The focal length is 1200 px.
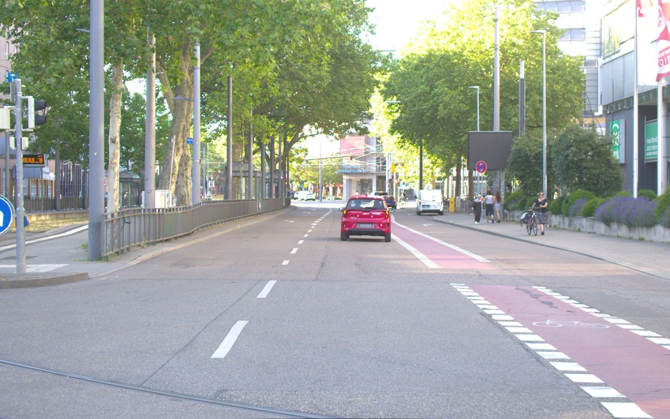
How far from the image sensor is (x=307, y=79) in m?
71.8

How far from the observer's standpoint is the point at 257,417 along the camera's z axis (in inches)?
328

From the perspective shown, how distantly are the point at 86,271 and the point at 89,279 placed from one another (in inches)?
91.9

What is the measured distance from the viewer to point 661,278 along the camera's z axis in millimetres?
23591

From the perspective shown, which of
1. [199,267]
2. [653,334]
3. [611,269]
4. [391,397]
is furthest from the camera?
[611,269]

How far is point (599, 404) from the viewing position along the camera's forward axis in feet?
28.9

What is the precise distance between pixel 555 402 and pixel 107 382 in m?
3.56

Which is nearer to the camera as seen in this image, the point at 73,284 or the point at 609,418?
the point at 609,418

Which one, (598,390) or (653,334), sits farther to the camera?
(653,334)

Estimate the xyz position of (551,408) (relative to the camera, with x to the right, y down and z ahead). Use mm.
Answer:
(1562, 1422, 8635)

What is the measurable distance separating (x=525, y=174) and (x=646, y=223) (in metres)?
24.1

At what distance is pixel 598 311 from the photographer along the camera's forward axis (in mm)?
16163

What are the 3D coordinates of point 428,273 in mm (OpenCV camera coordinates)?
(1748, 1189, 22372)

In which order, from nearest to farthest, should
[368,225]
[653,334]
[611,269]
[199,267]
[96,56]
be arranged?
1. [653,334]
2. [199,267]
3. [611,269]
4. [96,56]
5. [368,225]

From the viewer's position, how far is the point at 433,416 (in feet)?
27.1

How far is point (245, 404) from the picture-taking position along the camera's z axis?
8.86 metres

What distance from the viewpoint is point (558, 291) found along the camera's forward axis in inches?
772

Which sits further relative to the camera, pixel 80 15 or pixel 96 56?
pixel 96 56

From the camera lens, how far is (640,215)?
3764 centimetres

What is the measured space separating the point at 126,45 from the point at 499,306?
13352 millimetres

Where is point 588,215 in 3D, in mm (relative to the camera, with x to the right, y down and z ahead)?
(9971, 239, 47032)

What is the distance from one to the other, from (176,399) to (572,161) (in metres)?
43.0

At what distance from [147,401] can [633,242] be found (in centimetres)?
2829
